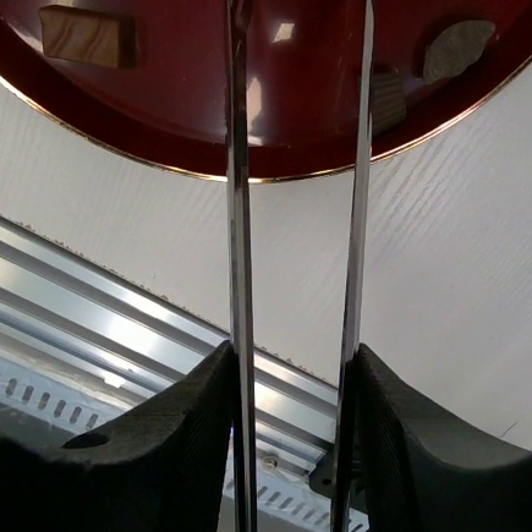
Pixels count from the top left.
What's the range from the camera to the round red plate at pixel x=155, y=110? In centimeters, please.
Answer: 22.2
How far sideways must you move the gripper to be aligned with the round red plate? In centimeters, please. Positive means left.
Answer: 6.6
